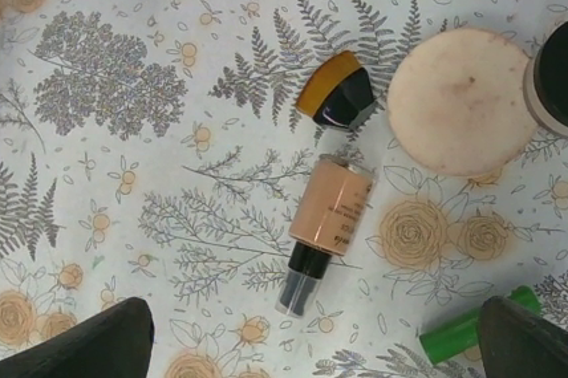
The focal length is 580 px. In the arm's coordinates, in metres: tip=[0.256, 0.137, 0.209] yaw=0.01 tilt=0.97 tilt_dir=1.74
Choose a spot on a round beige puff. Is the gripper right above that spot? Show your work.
Round beige puff: pixel (462, 124)
Where the gripper would land: (399, 292)
Error right in the picture: about 0.041 m
Error up in the picture: about 0.097 m
Picture right, in the arm's axes = (cos(yaw), sin(yaw)) = (cos(0.01), sin(0.01)) = (1.000, 0.010)
Picture up, in the arm's axes = (-sin(yaw), cos(yaw)) = (-0.010, 1.000)
Move = error right * picture right + error up * picture up = 0.041 * (1.000, 0.010) + 0.097 * (-0.010, 1.000) = (0.040, 0.097) m
Target = tip + move = (0.256, 0.137) + (0.040, 0.097) = (0.296, 0.234) m
Length of the move = sqrt(0.040^2 + 0.097^2) = 0.105 m
Lined up (within 0.02 m)? 0.105 >= 0.02, so no
